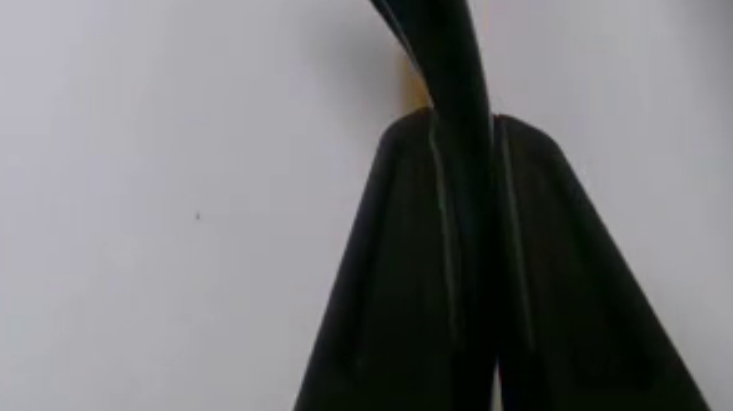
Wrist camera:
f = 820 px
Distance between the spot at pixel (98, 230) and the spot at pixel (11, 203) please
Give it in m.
~0.023 meters.
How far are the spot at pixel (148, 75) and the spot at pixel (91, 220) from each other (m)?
~0.040 meters.
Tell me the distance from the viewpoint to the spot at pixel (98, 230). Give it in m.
~0.204 meters.
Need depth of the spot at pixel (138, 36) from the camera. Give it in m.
~0.214 meters.
